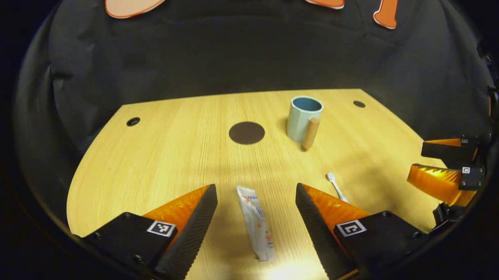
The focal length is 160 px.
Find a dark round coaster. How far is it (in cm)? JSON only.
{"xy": [247, 131], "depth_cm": 34.5}
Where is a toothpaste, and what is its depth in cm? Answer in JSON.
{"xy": [252, 210], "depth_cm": 19.4}
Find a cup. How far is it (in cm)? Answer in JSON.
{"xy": [302, 130], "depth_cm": 29.3}
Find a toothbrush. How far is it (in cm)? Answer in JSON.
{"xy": [329, 175], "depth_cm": 23.6}
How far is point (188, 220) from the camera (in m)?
0.076
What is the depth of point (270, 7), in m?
0.325
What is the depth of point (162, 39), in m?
0.339
